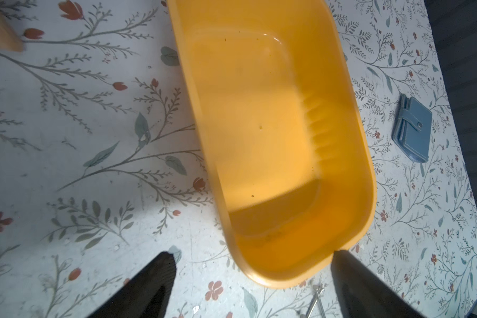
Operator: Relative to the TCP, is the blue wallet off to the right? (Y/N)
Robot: Y
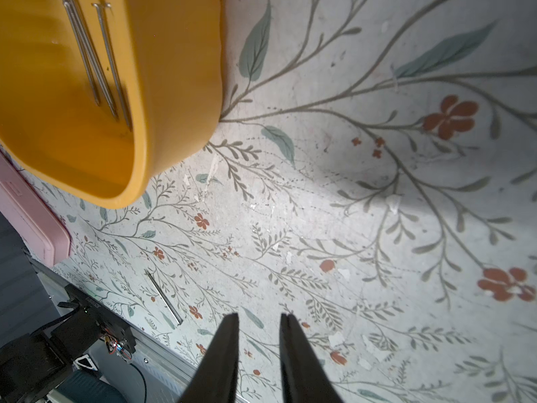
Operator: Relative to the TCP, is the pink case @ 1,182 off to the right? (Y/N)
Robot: N
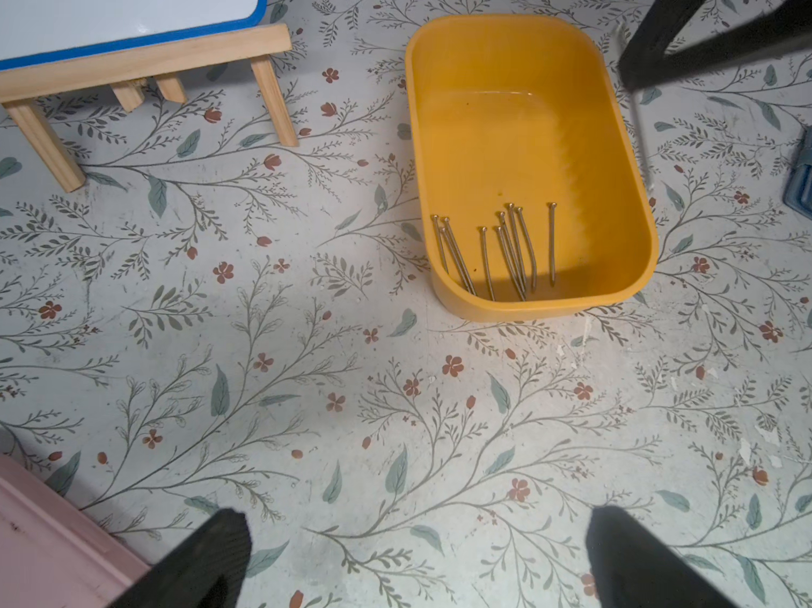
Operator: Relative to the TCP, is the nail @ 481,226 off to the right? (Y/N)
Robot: Y
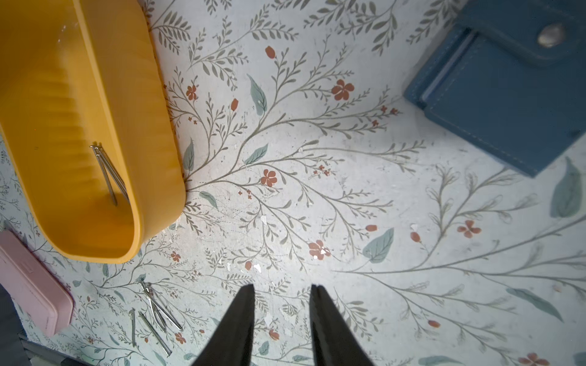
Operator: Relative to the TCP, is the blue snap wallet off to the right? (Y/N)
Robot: Y
